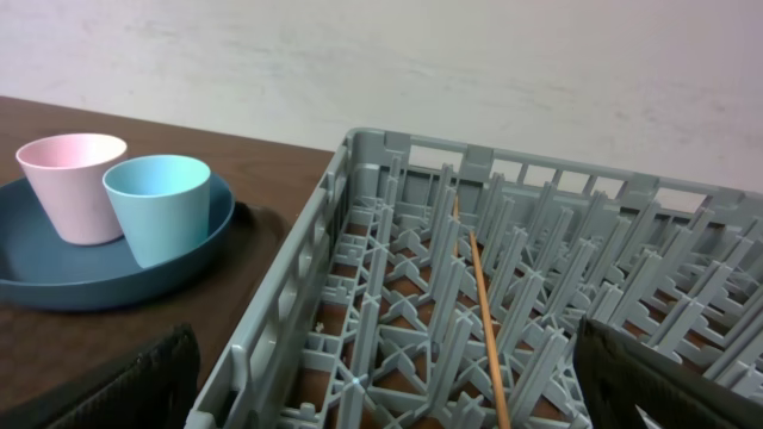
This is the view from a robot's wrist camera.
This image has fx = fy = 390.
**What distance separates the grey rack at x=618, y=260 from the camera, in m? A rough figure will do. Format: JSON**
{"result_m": 0.43}

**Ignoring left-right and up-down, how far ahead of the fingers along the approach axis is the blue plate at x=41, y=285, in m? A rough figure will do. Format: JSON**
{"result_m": 0.13}

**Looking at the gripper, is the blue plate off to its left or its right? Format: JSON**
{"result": "left"}

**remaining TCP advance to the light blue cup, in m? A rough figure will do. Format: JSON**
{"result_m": 0.24}

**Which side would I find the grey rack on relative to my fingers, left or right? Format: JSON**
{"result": "right"}

